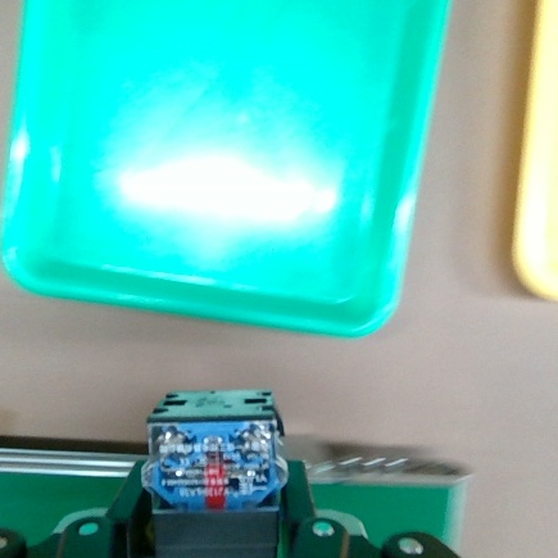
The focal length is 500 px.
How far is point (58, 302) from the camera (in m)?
0.330
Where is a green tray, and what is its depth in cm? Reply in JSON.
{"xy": [216, 154], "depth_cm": 32.7}
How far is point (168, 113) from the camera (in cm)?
32.1
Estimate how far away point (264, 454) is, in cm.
12.7
